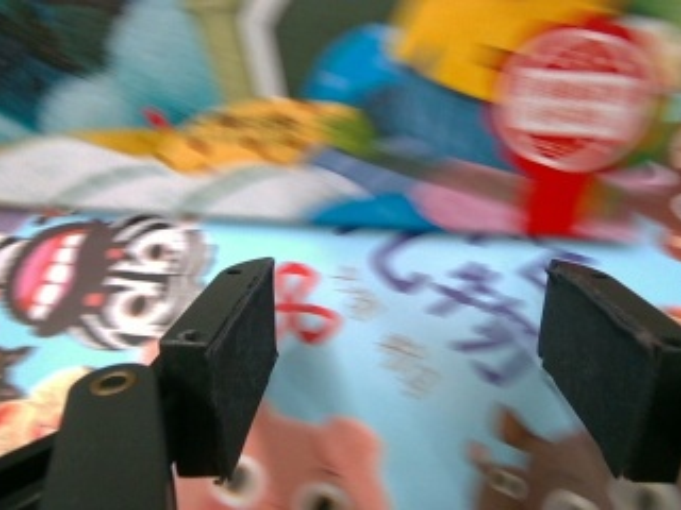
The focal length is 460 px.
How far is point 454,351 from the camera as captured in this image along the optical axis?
107 mm

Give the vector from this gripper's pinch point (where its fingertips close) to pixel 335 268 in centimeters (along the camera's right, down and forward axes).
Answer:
(-1.6, -0.3, 0.8)

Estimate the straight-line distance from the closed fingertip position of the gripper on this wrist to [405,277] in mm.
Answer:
7

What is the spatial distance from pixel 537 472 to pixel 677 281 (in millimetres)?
64

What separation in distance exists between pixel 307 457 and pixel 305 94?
0.11 metres

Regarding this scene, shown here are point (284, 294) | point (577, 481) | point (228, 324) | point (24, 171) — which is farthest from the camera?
point (24, 171)

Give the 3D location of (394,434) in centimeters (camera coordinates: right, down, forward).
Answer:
(1.2, 3.8, 9.8)

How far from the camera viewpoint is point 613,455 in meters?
0.07

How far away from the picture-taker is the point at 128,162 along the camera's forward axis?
139mm

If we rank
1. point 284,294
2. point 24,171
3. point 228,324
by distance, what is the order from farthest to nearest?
point 24,171 → point 284,294 → point 228,324

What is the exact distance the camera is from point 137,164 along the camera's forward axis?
138 millimetres

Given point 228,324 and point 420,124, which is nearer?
point 228,324

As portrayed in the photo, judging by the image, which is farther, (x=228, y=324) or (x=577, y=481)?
(x=577, y=481)

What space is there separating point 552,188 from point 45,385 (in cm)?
13.8

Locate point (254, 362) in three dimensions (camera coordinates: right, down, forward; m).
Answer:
(-0.014, 0.018, 0.076)

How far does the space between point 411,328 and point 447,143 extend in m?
0.06

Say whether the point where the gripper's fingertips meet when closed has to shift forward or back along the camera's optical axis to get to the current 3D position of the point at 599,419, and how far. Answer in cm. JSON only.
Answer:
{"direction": "back", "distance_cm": 4.0}

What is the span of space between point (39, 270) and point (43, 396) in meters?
0.03

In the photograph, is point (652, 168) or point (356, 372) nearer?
point (356, 372)

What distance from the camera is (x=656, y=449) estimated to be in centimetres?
6.3

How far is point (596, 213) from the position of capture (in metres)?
0.13

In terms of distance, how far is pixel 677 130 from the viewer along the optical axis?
14.3cm

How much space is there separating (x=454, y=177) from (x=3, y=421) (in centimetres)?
12.4

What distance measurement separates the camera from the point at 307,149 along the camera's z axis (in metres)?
0.14

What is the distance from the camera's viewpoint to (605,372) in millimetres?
71

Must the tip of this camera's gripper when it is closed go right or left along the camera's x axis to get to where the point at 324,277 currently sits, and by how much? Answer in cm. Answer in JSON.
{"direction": "left", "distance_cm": 1.8}

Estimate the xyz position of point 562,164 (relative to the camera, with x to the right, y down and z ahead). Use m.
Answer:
(0.067, -0.027, 0.135)
